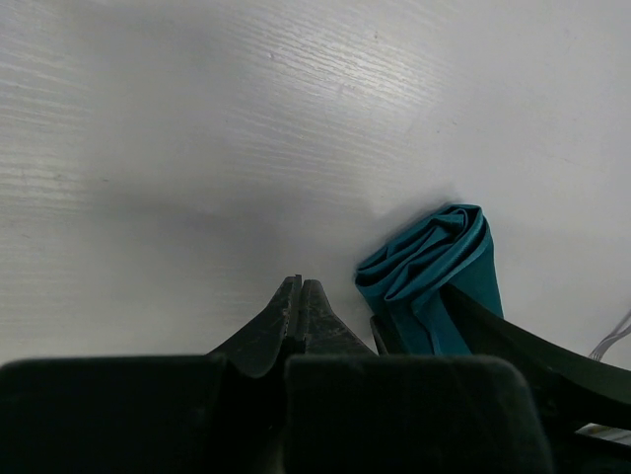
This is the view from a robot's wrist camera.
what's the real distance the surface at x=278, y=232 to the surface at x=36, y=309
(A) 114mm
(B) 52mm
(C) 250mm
(A) 114mm
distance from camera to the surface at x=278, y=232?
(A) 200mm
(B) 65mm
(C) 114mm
(A) 200mm
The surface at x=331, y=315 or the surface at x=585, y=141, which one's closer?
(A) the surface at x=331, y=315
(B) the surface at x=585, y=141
(A) the surface at x=331, y=315
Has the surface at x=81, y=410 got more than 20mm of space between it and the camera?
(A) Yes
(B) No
(A) Yes
